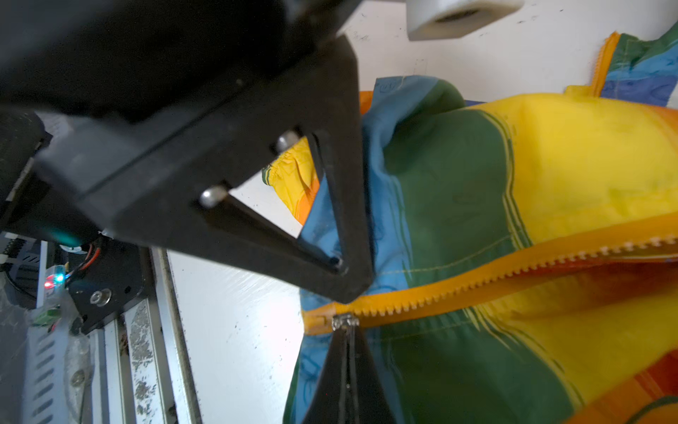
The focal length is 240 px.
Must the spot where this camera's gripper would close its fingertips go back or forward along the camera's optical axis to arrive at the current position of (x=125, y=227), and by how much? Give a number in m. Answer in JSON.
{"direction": "back", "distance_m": 0.040}

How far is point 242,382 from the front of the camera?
17.0 cm

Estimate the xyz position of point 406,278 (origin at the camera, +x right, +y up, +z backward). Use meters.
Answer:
(0.028, -0.032, -0.111)

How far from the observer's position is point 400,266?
112 mm

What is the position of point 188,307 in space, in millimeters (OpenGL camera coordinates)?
(-135, -81, -201)

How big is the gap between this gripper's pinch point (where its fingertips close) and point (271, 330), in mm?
111

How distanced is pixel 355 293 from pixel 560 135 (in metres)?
0.117

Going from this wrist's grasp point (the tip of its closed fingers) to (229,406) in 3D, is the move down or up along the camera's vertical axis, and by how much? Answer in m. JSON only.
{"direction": "down", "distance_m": 0.081}

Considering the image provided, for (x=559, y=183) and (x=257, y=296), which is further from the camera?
(x=257, y=296)

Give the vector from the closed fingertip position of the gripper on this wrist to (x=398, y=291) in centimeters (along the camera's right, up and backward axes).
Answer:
(2.5, 1.3, -1.7)

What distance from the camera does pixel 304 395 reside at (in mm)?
62

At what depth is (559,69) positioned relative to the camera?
225 mm

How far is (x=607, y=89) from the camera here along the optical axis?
0.193m

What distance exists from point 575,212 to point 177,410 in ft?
0.880

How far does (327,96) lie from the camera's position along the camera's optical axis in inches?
2.50

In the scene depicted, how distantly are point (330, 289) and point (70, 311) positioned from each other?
0.256m

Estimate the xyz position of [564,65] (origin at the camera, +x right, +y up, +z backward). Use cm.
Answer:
(20.6, 12.5, -22.6)

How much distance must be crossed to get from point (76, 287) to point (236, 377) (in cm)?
17.5

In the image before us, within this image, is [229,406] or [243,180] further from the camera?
[229,406]

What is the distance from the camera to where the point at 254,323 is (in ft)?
0.609

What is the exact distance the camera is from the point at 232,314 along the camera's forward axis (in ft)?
0.628

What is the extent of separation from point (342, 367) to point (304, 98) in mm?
72

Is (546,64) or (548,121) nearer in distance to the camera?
(548,121)

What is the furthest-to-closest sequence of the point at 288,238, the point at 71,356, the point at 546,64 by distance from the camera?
1. the point at 546,64
2. the point at 71,356
3. the point at 288,238

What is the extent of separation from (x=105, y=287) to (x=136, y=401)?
0.095m

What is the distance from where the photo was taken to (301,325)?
0.178 metres

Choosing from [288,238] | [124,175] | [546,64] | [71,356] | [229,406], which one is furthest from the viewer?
[546,64]
